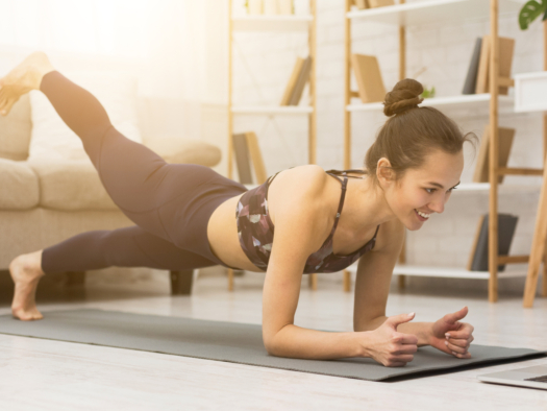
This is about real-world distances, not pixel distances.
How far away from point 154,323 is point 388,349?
997 millimetres

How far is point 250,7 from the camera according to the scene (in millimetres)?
3588

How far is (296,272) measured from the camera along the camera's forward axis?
143cm

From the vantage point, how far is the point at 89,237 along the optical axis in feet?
7.25

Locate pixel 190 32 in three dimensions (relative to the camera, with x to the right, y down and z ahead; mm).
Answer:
(-453, -938, 4276)

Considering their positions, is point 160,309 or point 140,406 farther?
point 160,309

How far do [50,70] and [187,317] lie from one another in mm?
824

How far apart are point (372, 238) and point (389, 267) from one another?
104 mm

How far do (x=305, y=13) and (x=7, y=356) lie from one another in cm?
285

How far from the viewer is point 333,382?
1293 millimetres

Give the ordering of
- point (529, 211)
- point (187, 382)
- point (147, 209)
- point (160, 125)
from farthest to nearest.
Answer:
point (160, 125) → point (529, 211) → point (147, 209) → point (187, 382)

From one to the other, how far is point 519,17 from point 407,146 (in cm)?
161

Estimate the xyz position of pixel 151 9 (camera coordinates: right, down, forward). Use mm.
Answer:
(-636, -1020, 4110)

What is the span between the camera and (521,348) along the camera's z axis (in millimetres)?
1666

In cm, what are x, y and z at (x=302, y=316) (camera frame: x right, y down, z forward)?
(9, 35, 244)

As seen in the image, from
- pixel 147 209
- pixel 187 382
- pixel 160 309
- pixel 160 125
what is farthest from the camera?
pixel 160 125

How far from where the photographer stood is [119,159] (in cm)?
200

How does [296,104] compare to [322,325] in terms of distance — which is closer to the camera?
[322,325]

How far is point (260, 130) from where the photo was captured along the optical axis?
169 inches

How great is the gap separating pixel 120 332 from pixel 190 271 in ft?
4.12

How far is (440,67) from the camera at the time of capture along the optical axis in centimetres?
350

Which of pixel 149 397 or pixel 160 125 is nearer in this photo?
pixel 149 397

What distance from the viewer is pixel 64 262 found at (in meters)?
2.21
